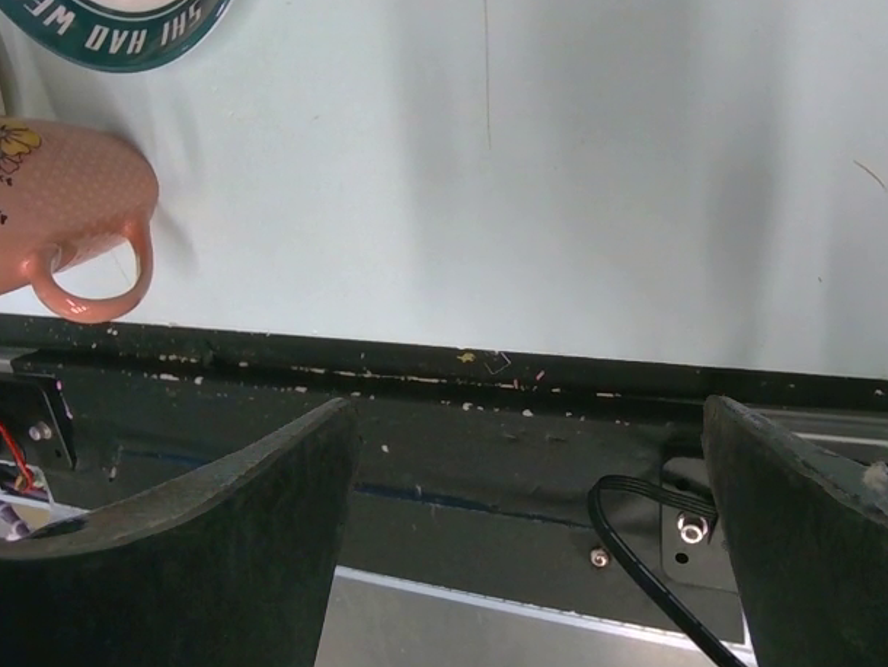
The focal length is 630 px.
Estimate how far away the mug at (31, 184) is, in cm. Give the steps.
Actual span ≈ 7.6 cm
Endpoints: (24, 286), (36, 122)
Apparent span = √((36 − 24)² + (286 − 122)²) = 164 px
Depth = focal length × actual span ÷ apparent span = 630 × 7.6 ÷ 164 = 29.2 cm
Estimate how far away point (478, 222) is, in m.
0.282
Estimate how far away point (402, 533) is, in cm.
35.9
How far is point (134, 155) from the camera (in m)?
0.325
